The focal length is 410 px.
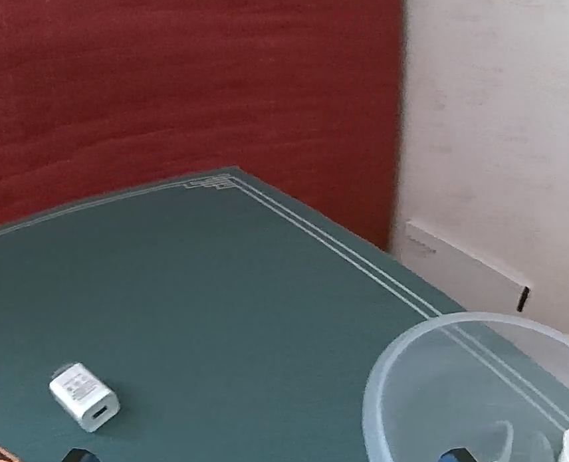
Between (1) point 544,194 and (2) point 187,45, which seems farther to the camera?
(1) point 544,194

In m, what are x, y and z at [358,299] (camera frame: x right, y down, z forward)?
(0.075, 0.067, 0.406)

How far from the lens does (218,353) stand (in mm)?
326

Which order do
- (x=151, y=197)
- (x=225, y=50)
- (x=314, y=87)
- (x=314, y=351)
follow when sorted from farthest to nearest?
(x=314, y=87), (x=225, y=50), (x=151, y=197), (x=314, y=351)

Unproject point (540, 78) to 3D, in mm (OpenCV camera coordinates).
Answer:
(646, -437, 866)

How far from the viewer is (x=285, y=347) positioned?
33.6 centimetres

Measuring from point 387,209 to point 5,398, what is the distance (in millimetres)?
1030

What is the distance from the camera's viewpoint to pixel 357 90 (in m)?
0.94

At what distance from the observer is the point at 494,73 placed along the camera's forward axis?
95.4cm

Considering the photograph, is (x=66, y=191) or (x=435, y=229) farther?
(x=435, y=229)

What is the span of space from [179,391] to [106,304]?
0.15m

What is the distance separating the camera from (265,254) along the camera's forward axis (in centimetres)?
48.6

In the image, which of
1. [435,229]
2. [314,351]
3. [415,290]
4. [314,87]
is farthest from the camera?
[435,229]

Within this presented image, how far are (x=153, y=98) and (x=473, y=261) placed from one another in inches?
36.39

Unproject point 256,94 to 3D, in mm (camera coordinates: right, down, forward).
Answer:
(-54, -284, 817)

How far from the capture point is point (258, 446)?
0.24 metres

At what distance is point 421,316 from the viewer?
381mm

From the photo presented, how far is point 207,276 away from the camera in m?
0.44

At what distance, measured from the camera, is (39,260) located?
479 mm

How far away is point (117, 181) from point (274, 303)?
1.549ft

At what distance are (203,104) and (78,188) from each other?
28.0 centimetres

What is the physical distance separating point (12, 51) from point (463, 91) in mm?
1058

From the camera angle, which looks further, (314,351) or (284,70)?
(284,70)
